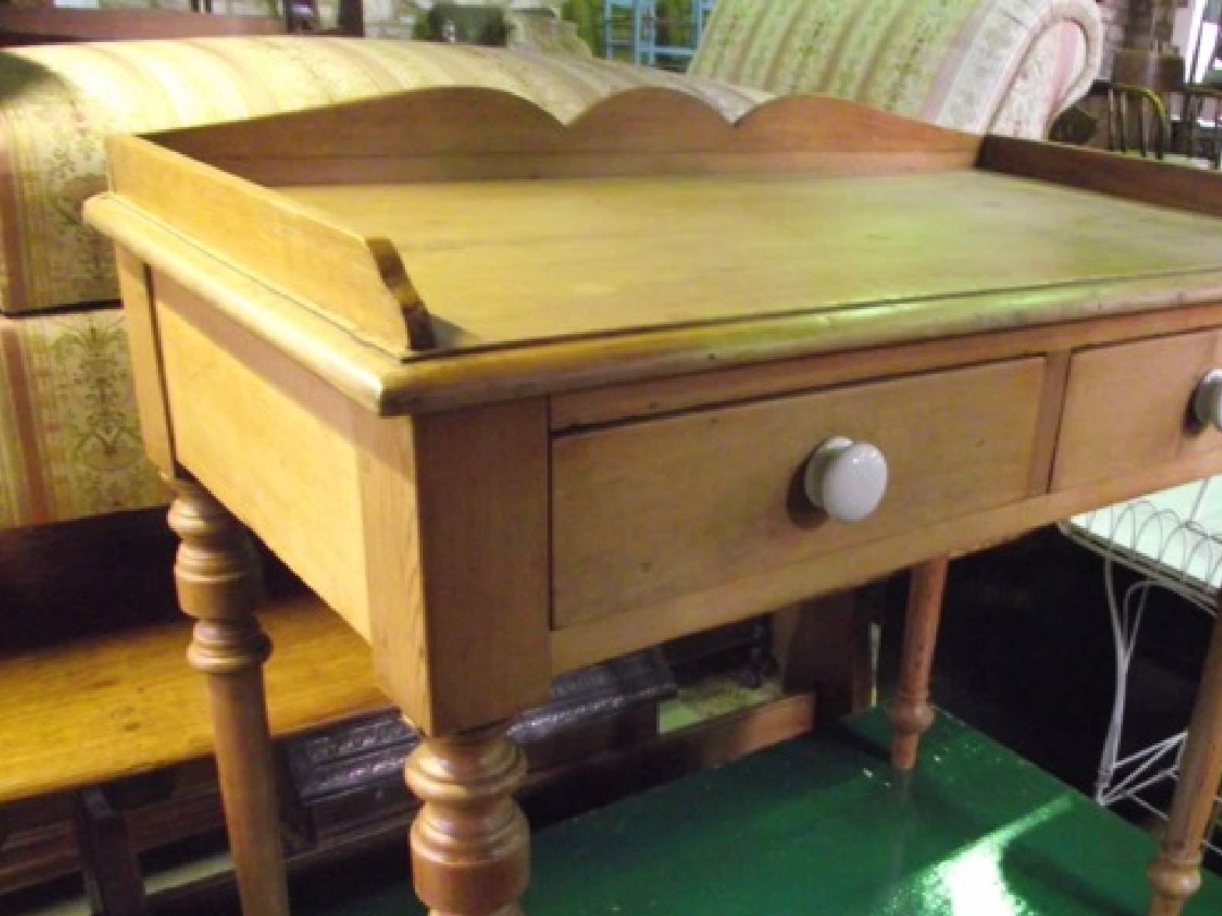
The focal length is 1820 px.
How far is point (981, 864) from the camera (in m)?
2.06
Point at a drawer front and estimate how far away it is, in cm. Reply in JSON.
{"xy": [758, 482], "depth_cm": 127.4}
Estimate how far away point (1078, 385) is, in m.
1.46
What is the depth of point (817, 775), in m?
2.21
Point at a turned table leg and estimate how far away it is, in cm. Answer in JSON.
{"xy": [241, 738], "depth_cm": 161.5}
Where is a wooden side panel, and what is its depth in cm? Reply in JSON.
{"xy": [268, 445], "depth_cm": 130.0}
